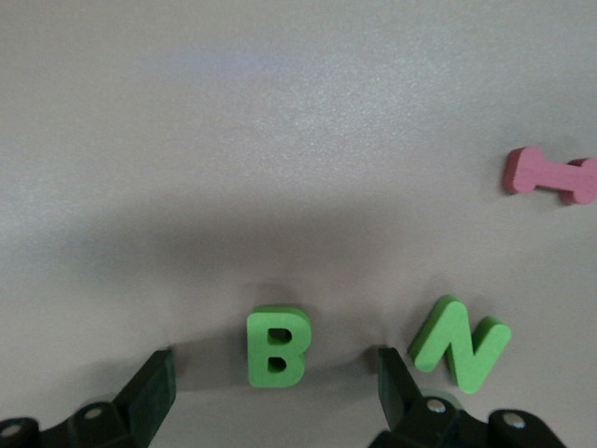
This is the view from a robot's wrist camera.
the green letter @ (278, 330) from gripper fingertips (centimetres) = 2.5
